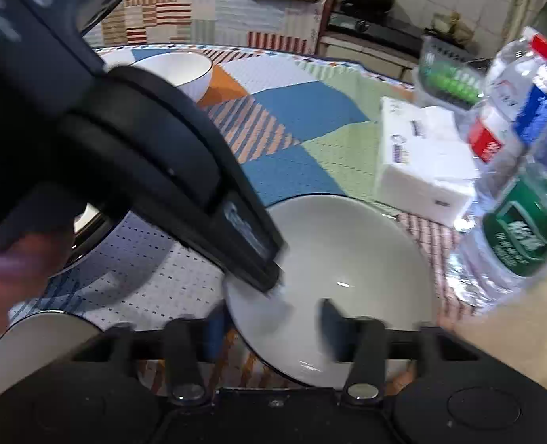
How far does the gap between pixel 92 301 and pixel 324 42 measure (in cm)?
120.7

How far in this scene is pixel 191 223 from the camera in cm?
6.6

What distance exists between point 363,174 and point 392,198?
0.147ft

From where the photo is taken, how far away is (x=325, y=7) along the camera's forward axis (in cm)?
91.6

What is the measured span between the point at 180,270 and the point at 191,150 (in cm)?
17.0

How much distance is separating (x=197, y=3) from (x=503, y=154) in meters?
1.291

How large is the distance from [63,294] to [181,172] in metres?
0.209

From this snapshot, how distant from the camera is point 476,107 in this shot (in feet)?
0.896

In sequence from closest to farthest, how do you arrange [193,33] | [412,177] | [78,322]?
[78,322] < [412,177] < [193,33]

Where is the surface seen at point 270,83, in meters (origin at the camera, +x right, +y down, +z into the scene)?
(-0.004, -0.203, 0.398)

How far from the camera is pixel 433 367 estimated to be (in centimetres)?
5.9

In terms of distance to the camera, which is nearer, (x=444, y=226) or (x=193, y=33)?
(x=444, y=226)

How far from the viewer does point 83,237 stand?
0.553 ft

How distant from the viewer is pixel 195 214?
65 millimetres

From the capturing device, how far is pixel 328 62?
47.1cm

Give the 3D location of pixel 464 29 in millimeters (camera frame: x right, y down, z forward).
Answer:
(838, -875, 892)

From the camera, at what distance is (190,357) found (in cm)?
6.8

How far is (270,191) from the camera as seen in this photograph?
26.5 cm

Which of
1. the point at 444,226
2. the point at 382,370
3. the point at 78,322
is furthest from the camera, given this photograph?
the point at 444,226

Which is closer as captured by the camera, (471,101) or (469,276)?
(469,276)

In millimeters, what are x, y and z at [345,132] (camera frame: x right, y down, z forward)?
(84, -107, 332)

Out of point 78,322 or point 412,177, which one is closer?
point 78,322

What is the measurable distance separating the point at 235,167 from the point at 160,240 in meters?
0.179
